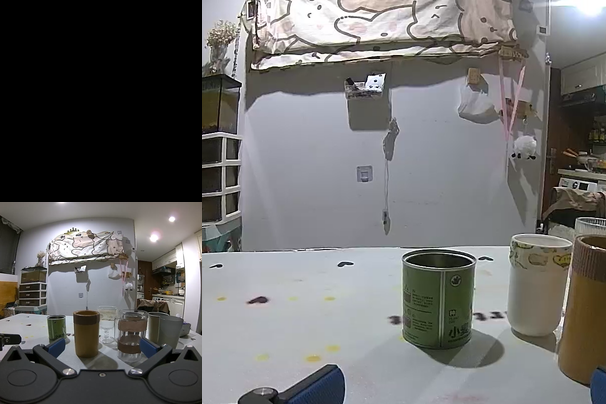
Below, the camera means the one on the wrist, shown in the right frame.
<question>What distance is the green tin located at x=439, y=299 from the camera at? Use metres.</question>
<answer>approx. 0.331 m</answer>
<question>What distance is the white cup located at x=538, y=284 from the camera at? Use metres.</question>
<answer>approx. 0.340 m</answer>
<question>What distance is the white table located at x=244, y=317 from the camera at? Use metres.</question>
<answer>approx. 0.411 m</answer>
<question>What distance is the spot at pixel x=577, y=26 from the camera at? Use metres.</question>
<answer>approx. 2.186 m</answer>
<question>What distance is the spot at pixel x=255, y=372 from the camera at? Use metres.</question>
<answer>approx. 0.292 m</answer>
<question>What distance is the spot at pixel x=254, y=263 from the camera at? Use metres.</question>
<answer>approx. 0.641 m</answer>
